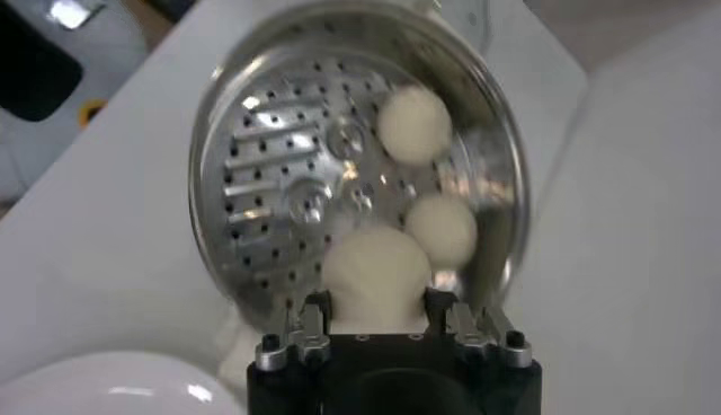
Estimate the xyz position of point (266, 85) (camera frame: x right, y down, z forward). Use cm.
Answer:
(-8.7, -11.3, 33.2)

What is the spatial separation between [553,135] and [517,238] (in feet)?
1.322

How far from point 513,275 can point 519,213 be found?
62 millimetres

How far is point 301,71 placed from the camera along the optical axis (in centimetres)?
34.5

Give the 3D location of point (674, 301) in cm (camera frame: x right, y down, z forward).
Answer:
(33.0, 9.5, 39.5)

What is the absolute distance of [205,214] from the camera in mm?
297

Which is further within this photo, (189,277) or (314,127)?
(189,277)

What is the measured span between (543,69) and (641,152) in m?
0.228

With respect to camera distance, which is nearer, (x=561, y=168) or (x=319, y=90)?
(x=319, y=90)

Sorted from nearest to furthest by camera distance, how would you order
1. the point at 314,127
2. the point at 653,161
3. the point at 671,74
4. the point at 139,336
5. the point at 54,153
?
the point at 314,127 < the point at 139,336 < the point at 653,161 < the point at 671,74 < the point at 54,153

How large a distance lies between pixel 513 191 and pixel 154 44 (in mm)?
984

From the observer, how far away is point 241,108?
0.320 m

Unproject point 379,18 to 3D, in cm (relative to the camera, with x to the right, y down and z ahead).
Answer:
(1.2, -16.3, 31.4)

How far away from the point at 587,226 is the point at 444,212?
0.307m

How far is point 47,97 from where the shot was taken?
2.583 ft

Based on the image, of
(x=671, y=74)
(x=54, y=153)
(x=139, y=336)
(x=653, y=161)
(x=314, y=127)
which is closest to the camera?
(x=314, y=127)

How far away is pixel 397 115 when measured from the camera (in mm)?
344

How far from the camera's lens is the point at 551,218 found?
605 mm

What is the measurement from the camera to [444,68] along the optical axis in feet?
1.184

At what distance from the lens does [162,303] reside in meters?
0.416

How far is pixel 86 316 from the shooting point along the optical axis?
1.268 feet

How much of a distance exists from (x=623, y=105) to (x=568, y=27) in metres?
0.469

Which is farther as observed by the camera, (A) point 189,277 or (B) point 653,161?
(B) point 653,161
